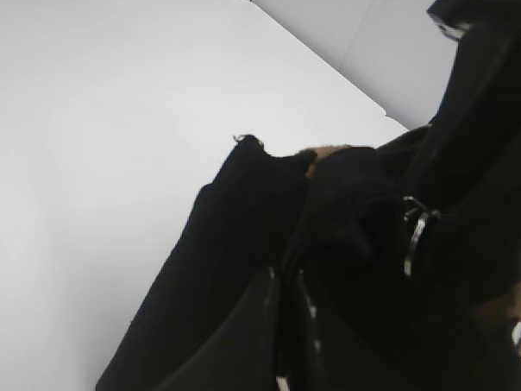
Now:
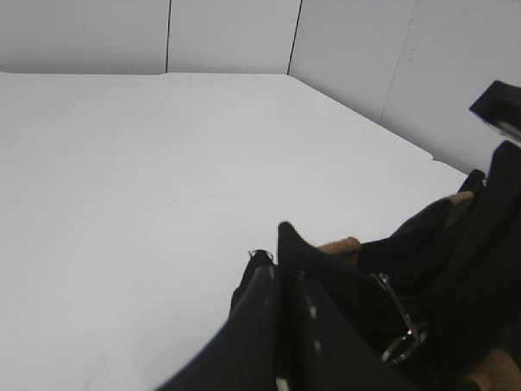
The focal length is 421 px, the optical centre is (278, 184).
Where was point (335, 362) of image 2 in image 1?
on the gripper
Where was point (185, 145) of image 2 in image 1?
[120, 46]
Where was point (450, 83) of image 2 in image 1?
[418, 37]
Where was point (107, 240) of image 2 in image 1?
[4, 133]
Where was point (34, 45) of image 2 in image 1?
out of view
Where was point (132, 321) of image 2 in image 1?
[23, 232]
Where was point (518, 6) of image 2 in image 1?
out of view
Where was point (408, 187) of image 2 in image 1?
[360, 137]
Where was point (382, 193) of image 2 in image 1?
[334, 139]
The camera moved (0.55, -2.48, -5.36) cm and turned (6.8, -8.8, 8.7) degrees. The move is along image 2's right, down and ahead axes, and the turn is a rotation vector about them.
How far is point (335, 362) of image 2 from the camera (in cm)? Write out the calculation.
Match in image 1: it moves with the camera, so can't triangulate
Estimated depth ≈ 7.3 cm
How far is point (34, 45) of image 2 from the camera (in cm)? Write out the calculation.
Match in image 1: out of view, so can't triangulate
Estimated depth ≈ 75.7 cm
